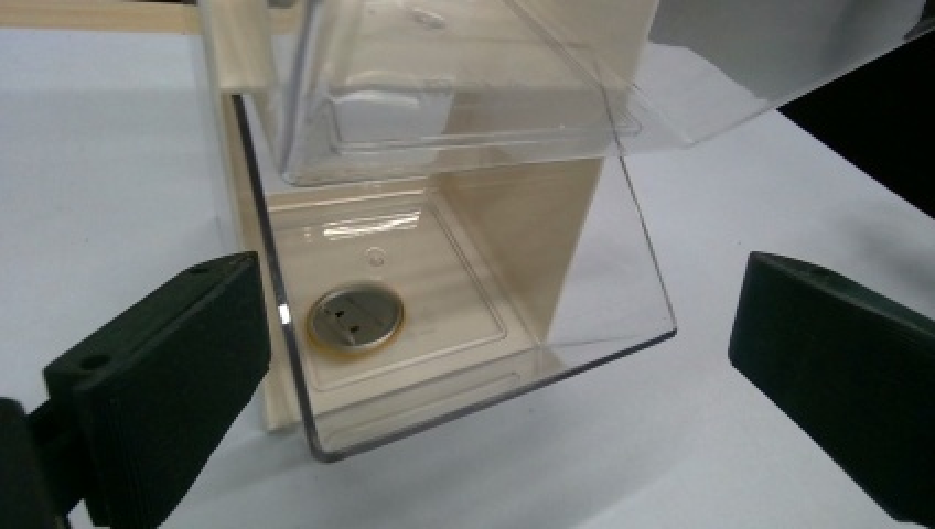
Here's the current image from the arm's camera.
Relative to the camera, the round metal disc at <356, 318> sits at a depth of 22.6 cm.
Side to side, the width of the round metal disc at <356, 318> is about 4.3 cm.
